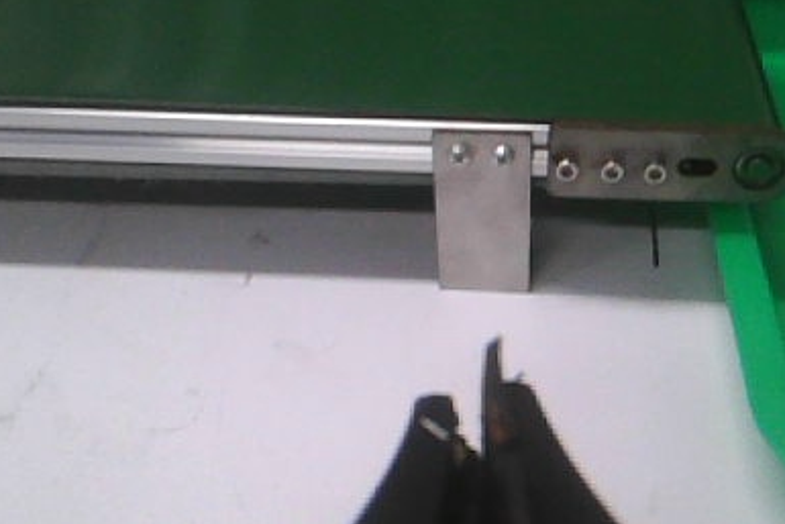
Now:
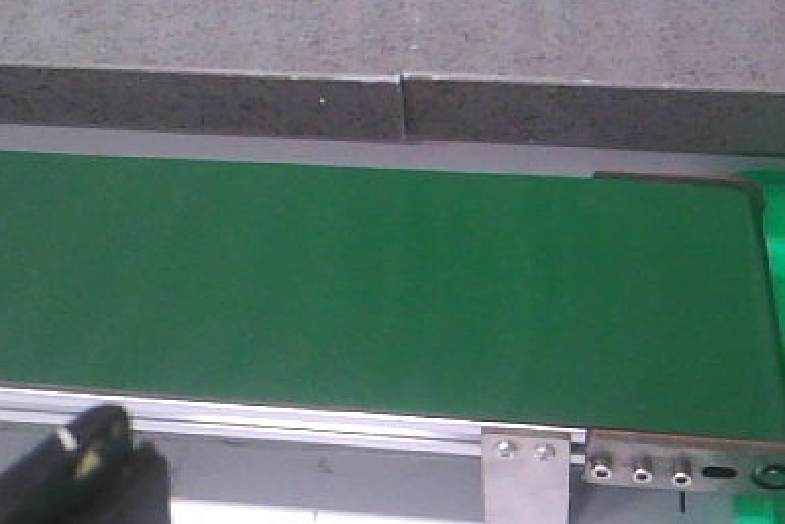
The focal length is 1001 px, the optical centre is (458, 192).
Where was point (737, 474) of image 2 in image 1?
[716, 168]
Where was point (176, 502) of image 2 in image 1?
[88, 269]
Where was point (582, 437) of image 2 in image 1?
[544, 136]
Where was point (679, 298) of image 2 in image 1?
[651, 30]
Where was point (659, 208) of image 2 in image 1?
out of view
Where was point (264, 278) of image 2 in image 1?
[193, 19]
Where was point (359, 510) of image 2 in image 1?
[298, 269]
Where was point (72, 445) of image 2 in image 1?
on the gripper
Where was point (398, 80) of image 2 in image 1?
out of view
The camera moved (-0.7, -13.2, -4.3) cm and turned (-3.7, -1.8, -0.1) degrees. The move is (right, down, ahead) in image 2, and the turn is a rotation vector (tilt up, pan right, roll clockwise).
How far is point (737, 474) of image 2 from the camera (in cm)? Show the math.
In image 1: (716, 168)
Lens distortion: small
With the camera's turn undone = (716, 168) rotated by (3.7, 1.8, 0.1) degrees = (751, 103)
Parallax in y = 103 - 474 = -371 px
Pixels from centre = 103 - 192 = -89 px
Depth = (focal length * move down - pixels from centre * move ahead) / parallax = (1001 * (-13.2) - (-89) * (-4.3)) / (-371) = (-13213.2 - 382.7) / (-371) = -13595.9 / (-371) = 36.6 cm
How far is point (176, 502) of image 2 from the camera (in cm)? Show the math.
In image 1: (88, 269)
Lens distortion: small
With the camera's turn undone = (88, 269) rotated by (3.7, 1.8, 0.1) degrees = (124, 203)
Parallax in y = 203 - 502 = -299 px
Pixels from centre = 203 - 192 = 11 px
Depth = (focal length * move down - pixels from centre * move ahead) / parallax = (1001 * (-13.2) - 11 * (-4.3)) / (-299) = (-13213.2 - (-47.3)) / (-299) = -13165.9 / (-299) = 44.0 cm
